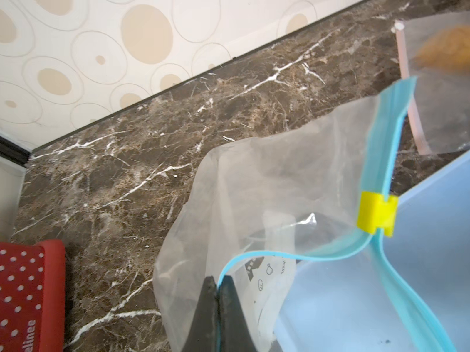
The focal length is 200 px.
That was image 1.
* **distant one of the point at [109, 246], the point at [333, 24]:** The point at [333, 24].
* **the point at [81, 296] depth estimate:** 289 mm.
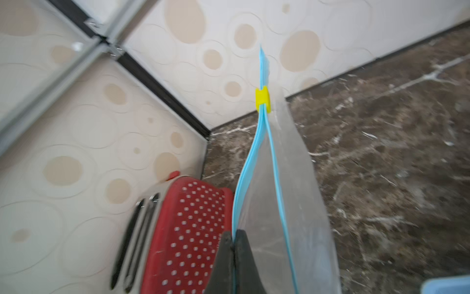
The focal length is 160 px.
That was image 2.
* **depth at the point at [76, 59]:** 377 mm.
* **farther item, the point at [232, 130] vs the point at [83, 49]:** The point at [232, 130].
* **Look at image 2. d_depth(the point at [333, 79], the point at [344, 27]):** 72 mm.
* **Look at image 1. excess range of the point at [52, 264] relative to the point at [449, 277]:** 42 mm.
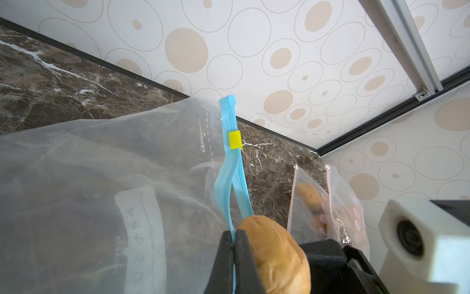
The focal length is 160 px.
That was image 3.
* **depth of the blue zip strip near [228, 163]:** 128 mm.
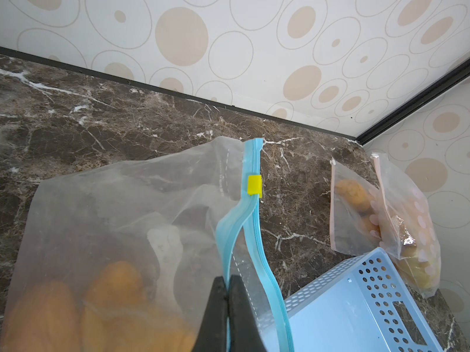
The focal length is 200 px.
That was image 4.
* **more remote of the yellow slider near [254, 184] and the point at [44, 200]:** The point at [44, 200].
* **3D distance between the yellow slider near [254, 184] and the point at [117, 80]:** 419 mm.
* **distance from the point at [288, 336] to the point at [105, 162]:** 327 mm.
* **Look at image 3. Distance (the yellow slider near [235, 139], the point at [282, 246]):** 72 mm.
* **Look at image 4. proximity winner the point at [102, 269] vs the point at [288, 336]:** The point at [288, 336].
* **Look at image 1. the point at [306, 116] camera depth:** 365 mm.
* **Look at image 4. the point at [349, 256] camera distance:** 458 mm.
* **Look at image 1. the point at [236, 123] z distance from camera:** 384 mm.
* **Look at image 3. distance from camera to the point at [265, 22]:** 376 mm.
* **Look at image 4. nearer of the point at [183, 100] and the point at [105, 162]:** The point at [105, 162].
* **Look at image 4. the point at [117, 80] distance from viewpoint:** 397 mm.
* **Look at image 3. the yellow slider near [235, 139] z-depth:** 128 mm.
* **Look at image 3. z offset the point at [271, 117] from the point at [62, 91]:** 343 mm.
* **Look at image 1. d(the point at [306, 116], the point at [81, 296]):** 467 mm.
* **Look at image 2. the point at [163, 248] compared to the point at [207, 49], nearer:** The point at [163, 248].
